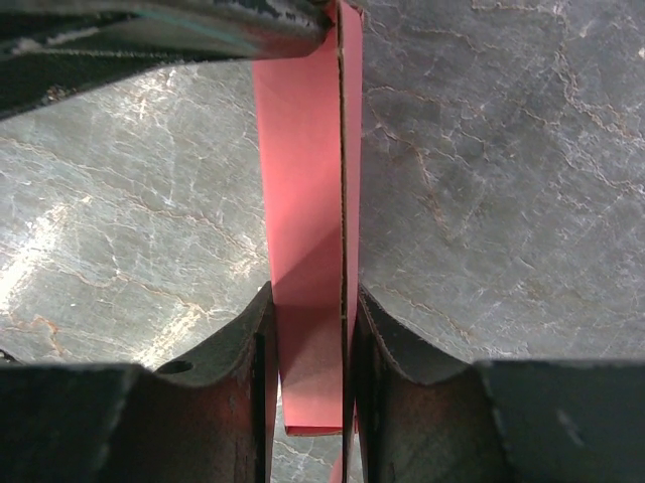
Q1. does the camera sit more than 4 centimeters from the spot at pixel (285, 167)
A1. Yes

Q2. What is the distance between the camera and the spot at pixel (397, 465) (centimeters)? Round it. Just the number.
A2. 7

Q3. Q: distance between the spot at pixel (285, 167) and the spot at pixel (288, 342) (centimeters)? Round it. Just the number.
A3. 6

